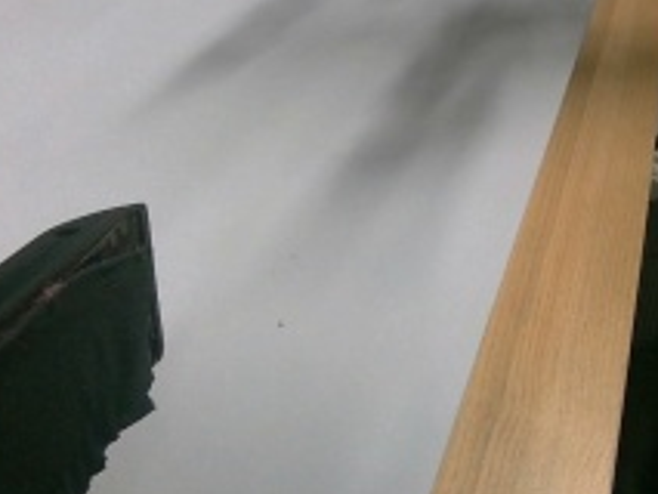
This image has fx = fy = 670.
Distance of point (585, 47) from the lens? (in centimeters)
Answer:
Approximately 32.7 centimeters
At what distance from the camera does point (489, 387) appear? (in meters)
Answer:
Approximately 0.190 meters
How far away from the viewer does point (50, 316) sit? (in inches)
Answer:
Approximately 2.9 inches
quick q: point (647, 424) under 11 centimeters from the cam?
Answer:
No
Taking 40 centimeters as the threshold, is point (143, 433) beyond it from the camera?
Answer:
No
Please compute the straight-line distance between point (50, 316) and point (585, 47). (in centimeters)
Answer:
Approximately 32.0 centimeters
